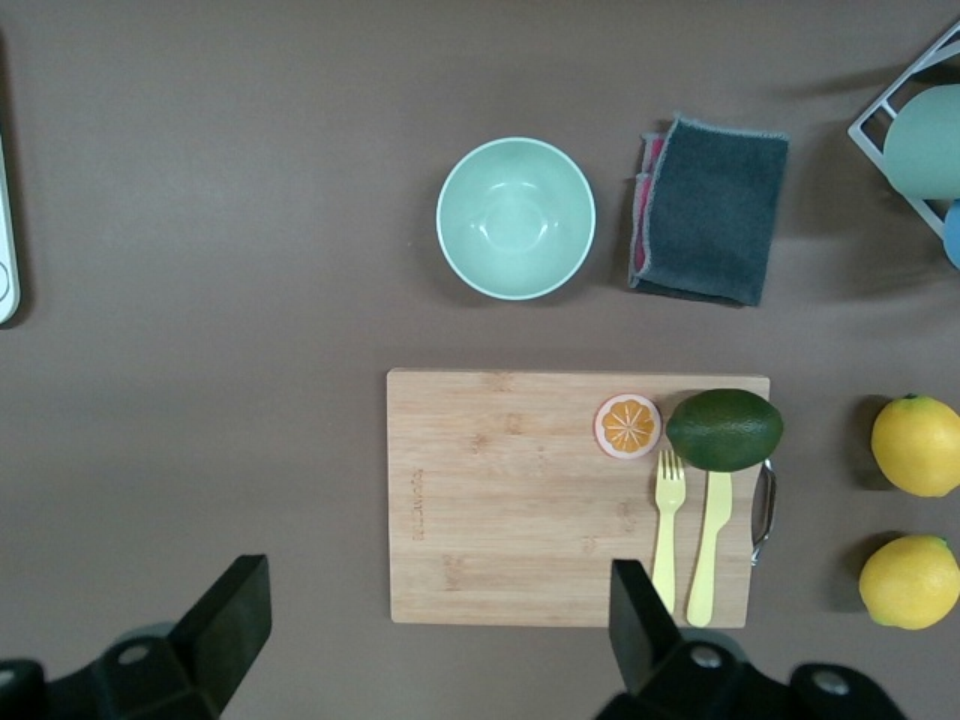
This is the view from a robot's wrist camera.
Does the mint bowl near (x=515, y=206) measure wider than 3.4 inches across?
Yep.

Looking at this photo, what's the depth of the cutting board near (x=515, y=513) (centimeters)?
I'd say 51.8 centimeters.

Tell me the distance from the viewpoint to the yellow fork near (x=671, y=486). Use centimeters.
50.3 centimeters from the camera.

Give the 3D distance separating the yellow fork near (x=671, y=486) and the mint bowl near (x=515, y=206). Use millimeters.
I get 274 millimeters.

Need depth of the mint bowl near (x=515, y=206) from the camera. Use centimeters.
Its depth is about 47.3 centimeters.

